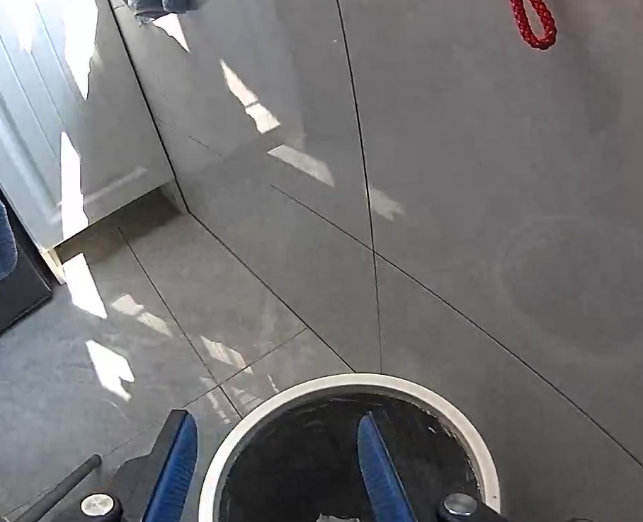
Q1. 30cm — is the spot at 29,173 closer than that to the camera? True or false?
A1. False

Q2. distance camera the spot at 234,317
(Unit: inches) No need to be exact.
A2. 34in

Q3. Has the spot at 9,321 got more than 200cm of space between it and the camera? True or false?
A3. False

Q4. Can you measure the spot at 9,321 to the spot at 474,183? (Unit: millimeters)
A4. 1131mm

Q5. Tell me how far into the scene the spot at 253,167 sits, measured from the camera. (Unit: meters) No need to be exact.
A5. 0.63m

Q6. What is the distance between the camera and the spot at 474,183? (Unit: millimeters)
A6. 296mm

